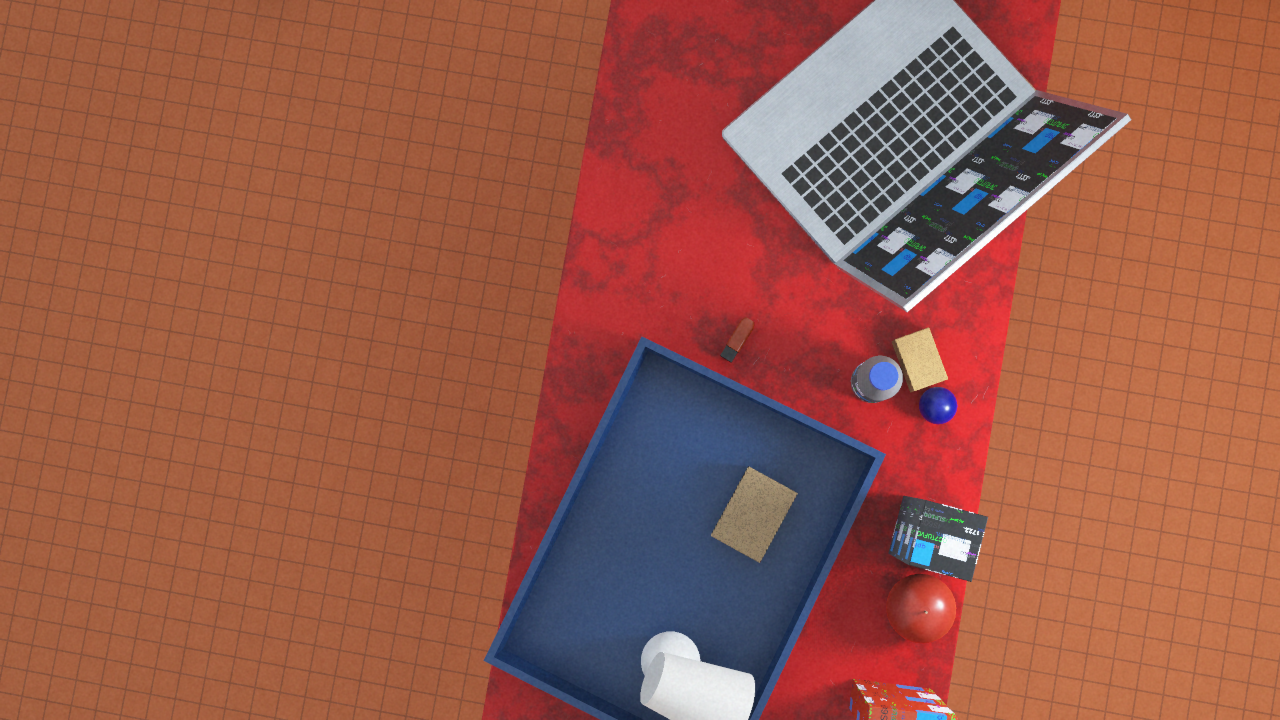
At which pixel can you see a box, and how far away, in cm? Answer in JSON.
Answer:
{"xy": [938, 537], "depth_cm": 152.1}

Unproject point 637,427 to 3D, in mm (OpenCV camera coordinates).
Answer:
(-3, 78, 1729)

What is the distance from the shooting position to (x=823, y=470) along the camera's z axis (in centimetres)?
171.5

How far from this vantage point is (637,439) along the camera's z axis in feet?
5.67

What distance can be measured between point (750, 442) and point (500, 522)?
785 millimetres

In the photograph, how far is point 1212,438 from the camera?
2.35 meters

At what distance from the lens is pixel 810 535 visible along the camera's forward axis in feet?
5.61

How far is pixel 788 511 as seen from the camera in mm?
1714

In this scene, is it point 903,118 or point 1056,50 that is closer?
point 903,118

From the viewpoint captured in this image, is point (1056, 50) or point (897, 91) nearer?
point (897, 91)

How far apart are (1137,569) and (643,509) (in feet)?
3.31

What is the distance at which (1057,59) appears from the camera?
94.66 inches

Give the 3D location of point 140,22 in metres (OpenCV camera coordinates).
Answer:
(-0.835, -0.564, 2.491)

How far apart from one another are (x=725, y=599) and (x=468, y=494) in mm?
794

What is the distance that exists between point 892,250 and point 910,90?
208mm

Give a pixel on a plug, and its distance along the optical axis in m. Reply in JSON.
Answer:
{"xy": [738, 339], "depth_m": 1.718}

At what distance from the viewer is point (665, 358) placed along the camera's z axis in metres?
1.71

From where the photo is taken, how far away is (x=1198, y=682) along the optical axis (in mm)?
2328

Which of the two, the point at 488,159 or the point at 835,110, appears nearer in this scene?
the point at 835,110
